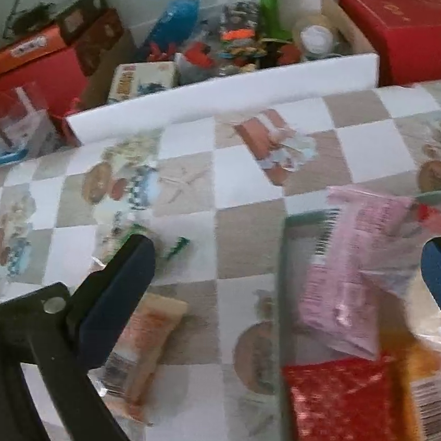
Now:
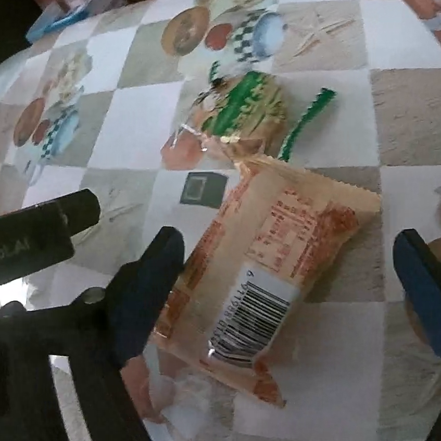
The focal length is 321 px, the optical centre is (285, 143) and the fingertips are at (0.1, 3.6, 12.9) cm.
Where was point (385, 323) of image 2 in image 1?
[223, 376]
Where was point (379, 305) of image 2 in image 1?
[217, 366]
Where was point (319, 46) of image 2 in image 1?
[182, 194]
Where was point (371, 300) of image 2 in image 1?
[211, 363]
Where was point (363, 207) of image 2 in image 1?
[174, 311]
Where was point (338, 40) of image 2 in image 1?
[195, 189]
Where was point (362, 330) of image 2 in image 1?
[208, 381]
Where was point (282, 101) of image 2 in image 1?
[156, 242]
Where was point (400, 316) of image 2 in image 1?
[232, 372]
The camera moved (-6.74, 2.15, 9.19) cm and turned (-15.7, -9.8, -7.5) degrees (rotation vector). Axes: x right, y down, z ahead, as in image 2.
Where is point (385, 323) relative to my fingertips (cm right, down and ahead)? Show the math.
Match in image 1: (223, 376)
Lens distortion: too large to triangulate
Depth by eye: about 11.5 cm
Right of the camera: about 4.2 cm
Down from the camera: about 7.5 cm
From the fingertips = (right, down, depth) - fingertips = (4.2, 7.5, 11.5) - (0.1, 3.6, 12.9) = (4.1, 3.9, -1.4) cm
Between the fingers? no
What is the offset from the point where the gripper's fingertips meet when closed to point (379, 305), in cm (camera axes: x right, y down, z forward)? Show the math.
Match in image 1: (217, 366)
Lens distortion: too large to triangulate
Depth by eye: about 12.0 cm
Right of the camera: about 4.0 cm
Down from the camera: about 6.9 cm
From the fingertips = (right, down, depth) - fingertips = (4.0, 6.9, 12.0) - (0.1, 3.6, 12.9) = (3.9, 3.3, -0.9) cm
Between the fingers? no
